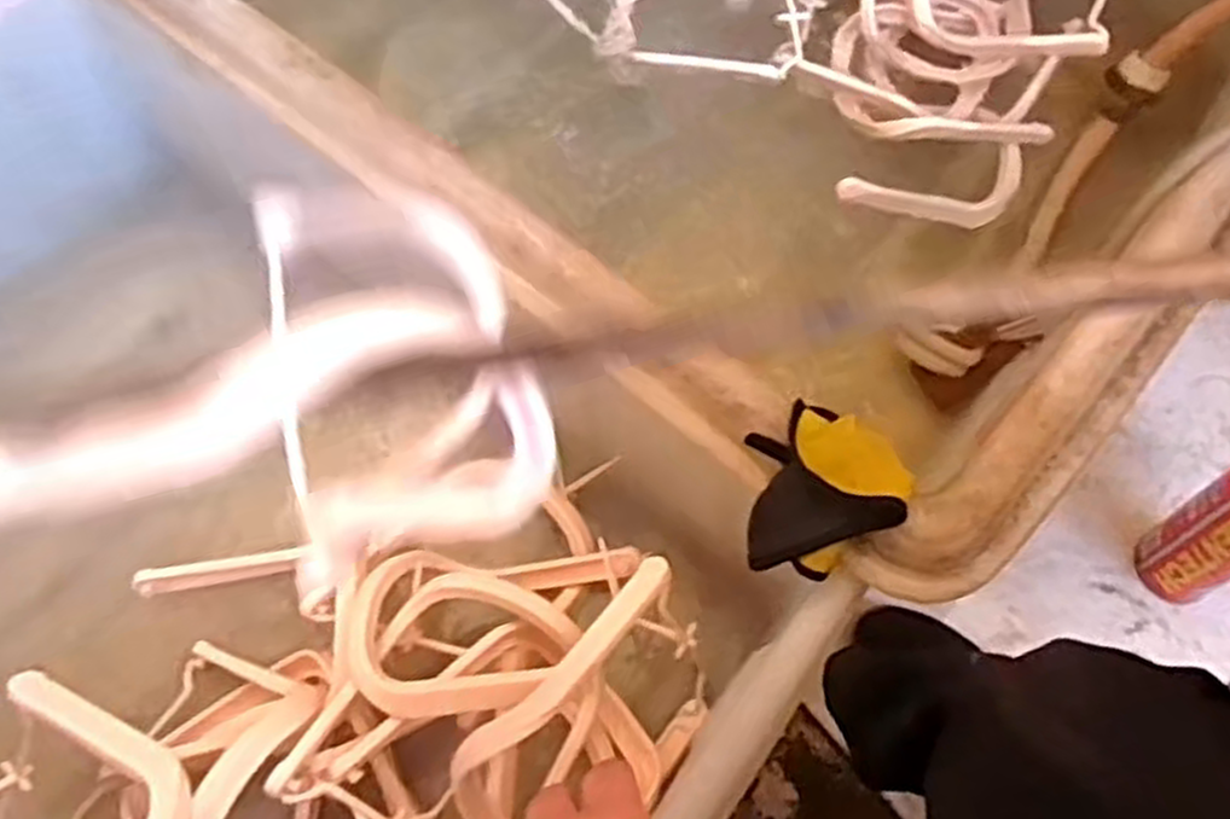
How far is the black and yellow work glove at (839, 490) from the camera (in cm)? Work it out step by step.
Edges: (817, 406), (817, 580)
Real size ≈ 10.9 cm
Apparent size = 580 − 406 = 174 px
Focal length ≈ 970 px
Depth = focal length × real size / apparent size = 970 × 10.9 / 174 = 60.8 cm
